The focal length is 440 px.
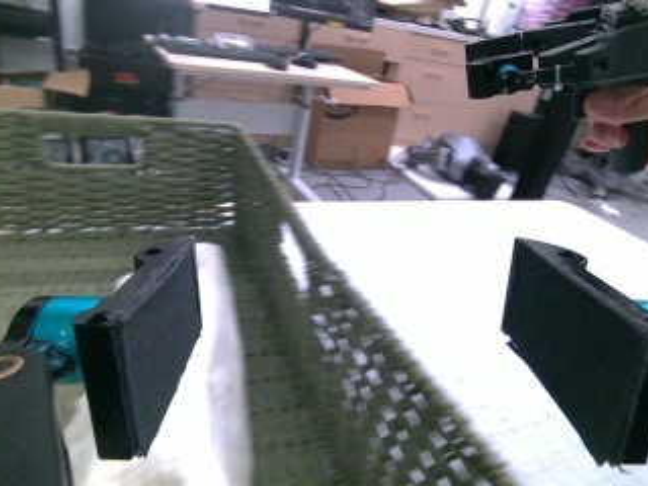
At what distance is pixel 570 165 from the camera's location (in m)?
3.44

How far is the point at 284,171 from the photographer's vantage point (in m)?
2.28

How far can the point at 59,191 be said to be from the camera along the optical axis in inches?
15.11

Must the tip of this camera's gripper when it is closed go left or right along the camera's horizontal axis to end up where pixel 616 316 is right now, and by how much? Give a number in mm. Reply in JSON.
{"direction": "right", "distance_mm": 40}

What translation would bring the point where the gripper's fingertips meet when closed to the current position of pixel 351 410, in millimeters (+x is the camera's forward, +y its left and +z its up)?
(111, -7, -79)

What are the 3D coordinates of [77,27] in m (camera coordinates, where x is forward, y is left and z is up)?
(2.566, 1.486, 1.303)

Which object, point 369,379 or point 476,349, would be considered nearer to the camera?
point 369,379

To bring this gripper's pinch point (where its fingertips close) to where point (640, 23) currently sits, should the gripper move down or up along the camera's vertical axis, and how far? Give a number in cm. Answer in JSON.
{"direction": "up", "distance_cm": 14.0}

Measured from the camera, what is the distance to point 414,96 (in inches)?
114.82

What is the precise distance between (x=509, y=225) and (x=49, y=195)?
0.58 m

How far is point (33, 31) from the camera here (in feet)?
7.71

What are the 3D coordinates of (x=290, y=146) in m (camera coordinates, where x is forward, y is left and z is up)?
(2.154, 0.166, 0.474)

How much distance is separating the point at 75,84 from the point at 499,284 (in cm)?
252.3

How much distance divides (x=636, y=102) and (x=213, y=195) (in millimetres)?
350

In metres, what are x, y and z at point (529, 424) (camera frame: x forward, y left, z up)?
(0.318, -0.147, -0.130)

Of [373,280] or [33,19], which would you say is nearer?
[373,280]

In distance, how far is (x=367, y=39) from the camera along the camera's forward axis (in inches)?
102.39

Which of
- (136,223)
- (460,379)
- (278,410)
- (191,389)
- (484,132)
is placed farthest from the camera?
(484,132)

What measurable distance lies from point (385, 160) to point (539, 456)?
2598 mm

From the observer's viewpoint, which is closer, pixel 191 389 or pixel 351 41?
pixel 191 389

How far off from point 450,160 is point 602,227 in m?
2.01

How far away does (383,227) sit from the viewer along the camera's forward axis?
56.0 centimetres

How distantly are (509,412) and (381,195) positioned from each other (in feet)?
7.01

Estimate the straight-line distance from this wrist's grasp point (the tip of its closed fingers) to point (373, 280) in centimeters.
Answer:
33.9

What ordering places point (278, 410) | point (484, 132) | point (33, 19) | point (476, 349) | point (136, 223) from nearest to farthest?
point (278, 410) → point (476, 349) → point (136, 223) → point (33, 19) → point (484, 132)

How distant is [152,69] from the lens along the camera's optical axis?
243.7cm

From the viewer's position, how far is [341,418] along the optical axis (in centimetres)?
23.7
